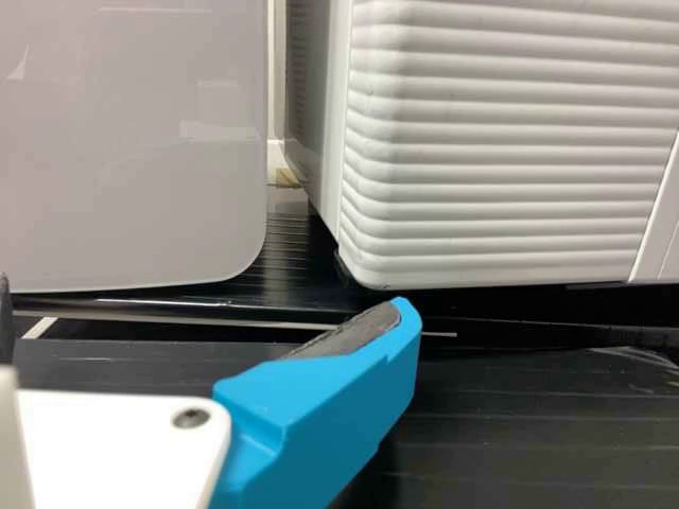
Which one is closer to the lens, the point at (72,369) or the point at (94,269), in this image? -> the point at (72,369)
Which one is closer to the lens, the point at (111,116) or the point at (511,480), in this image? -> the point at (511,480)
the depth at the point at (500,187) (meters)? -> 0.229 m
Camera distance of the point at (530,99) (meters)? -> 0.213 m
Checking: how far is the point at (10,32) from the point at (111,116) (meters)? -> 0.053 m
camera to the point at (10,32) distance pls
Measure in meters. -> 0.211 m
